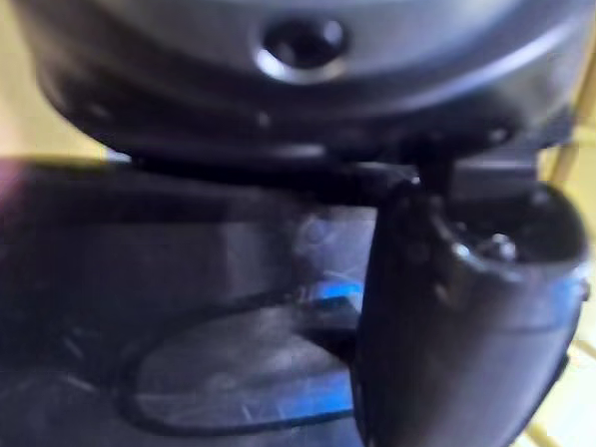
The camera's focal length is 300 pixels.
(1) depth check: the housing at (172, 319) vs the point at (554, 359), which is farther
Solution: The housing at (172, 319) sits farther back.
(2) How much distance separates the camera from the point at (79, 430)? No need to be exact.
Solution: It's roughly 116 millimetres from the lens.
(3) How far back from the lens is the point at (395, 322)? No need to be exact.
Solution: Roughly 59 millimetres from the viewpoint.
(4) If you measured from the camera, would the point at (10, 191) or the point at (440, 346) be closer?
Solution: Going with the point at (440, 346).
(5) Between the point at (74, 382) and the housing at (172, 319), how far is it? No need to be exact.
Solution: Roughly 65 millimetres.
